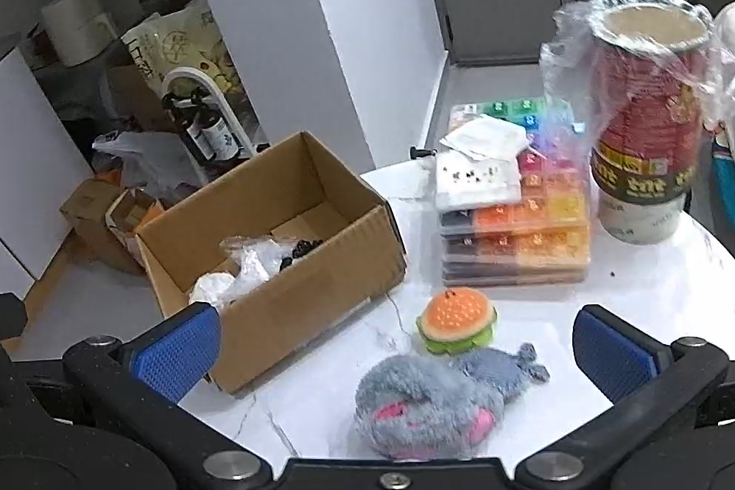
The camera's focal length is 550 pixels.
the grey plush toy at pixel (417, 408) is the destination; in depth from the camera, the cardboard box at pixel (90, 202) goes closer
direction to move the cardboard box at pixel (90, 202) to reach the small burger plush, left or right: right
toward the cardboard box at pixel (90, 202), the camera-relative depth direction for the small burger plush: farther
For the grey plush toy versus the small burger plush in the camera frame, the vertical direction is down.
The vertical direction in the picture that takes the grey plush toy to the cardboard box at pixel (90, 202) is up.
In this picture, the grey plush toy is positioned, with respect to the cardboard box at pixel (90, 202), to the right.
